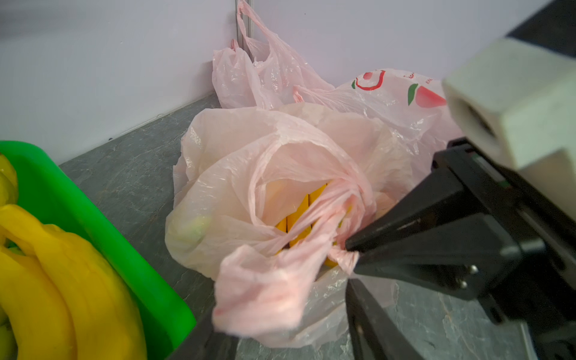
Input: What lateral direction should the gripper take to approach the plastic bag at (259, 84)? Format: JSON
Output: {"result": "left"}
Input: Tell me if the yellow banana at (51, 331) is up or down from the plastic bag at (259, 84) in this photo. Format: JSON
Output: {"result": "down"}
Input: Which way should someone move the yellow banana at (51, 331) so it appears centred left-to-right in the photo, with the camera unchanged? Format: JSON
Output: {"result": "right"}
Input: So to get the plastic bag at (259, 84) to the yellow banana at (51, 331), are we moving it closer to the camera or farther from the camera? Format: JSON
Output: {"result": "closer"}
